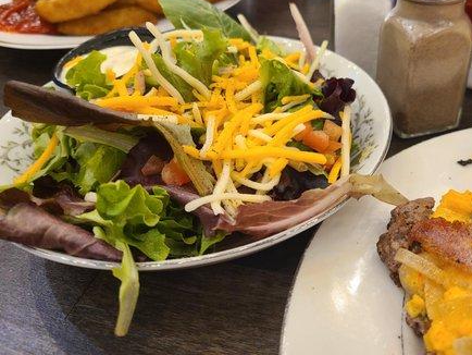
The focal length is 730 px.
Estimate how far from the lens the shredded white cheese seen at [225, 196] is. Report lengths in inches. 13.2 in
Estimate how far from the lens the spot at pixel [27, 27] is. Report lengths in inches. 20.9 in
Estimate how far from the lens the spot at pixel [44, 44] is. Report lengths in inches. 20.1 in
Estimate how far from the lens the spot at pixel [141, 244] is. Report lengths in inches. 12.7 in
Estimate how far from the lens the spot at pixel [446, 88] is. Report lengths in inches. 16.3 in
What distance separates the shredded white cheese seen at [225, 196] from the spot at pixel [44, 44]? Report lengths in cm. 24.3 cm
